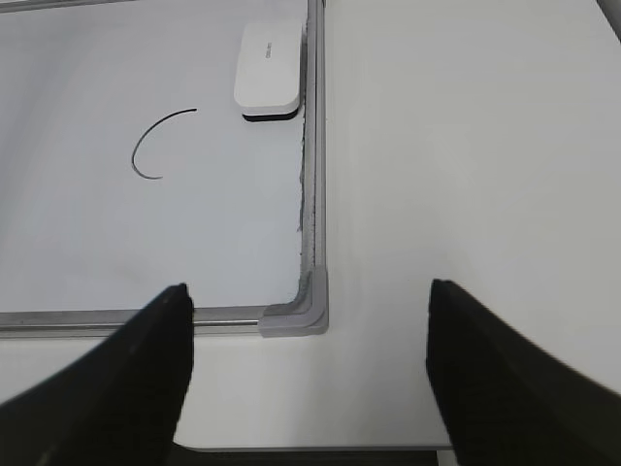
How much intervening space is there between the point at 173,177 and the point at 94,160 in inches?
3.34

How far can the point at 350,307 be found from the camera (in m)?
0.353

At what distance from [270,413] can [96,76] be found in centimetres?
41.1

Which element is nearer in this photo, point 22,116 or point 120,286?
point 120,286

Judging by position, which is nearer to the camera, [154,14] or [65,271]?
[65,271]

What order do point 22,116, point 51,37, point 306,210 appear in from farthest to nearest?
point 51,37 → point 22,116 → point 306,210

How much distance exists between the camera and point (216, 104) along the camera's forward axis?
482mm

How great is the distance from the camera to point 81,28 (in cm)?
58.5

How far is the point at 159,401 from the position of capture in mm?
98

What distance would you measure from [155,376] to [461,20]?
1.746 ft

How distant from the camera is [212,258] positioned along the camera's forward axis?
379mm

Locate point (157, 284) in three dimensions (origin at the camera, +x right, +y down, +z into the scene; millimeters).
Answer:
(-120, 54, 370)

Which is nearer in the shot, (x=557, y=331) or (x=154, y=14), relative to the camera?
(x=557, y=331)

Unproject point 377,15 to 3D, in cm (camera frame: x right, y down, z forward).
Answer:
(7.4, -22.9, 54.7)

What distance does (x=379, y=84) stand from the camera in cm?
48.3

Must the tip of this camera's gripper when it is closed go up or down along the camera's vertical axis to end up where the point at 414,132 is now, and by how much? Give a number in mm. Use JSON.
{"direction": "up", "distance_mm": 102}

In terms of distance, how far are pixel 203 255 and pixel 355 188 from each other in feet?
0.460

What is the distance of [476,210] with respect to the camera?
0.388 metres

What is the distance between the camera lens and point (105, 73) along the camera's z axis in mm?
530

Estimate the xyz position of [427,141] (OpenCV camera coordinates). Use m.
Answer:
(0.104, -0.067, 0.434)

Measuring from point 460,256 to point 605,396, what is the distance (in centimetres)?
30.3

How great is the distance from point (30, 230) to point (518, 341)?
431 millimetres

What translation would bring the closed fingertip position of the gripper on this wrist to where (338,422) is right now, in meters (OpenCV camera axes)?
(0.018, 0.109, 0.188)

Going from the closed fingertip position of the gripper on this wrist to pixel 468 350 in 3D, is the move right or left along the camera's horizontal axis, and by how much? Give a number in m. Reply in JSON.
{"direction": "right", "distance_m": 0.031}

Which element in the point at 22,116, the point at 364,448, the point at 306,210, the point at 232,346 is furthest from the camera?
the point at 22,116

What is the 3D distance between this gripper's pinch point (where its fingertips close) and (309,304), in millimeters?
224

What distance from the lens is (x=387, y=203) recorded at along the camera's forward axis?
40.1cm
